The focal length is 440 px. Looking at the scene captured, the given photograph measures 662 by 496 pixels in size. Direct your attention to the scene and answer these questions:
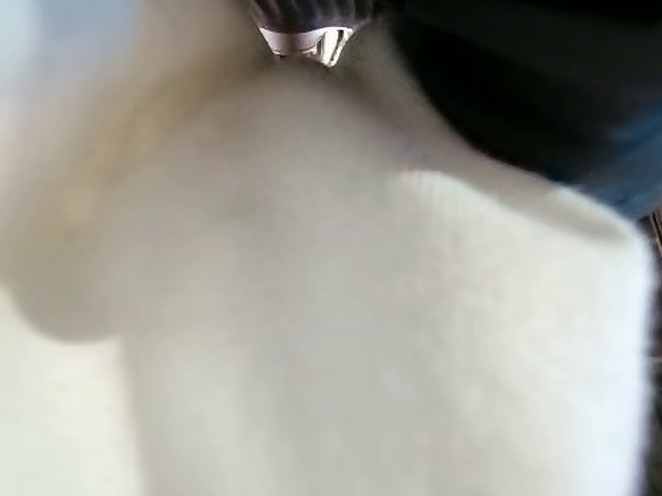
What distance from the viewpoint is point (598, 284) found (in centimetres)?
6.7

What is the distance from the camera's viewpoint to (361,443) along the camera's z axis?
0.221 feet

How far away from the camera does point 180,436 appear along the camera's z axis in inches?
2.80

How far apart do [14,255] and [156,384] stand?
33 mm

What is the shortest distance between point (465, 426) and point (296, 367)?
27mm

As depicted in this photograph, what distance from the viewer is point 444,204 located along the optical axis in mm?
71

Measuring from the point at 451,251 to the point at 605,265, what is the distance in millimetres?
23

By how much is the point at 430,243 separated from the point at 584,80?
29 mm

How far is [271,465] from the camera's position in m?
0.070

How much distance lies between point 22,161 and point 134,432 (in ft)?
0.164

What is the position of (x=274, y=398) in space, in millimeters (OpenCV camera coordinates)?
(-9, 24, 70)

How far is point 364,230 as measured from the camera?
0.072 m

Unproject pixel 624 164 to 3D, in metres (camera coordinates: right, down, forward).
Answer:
(0.043, -0.012, 0.067)

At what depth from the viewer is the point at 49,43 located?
0.075 metres

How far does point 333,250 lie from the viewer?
0.073 meters

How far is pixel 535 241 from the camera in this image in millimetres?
68

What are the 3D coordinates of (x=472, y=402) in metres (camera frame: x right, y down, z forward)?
(0.020, 0.022, 0.063)
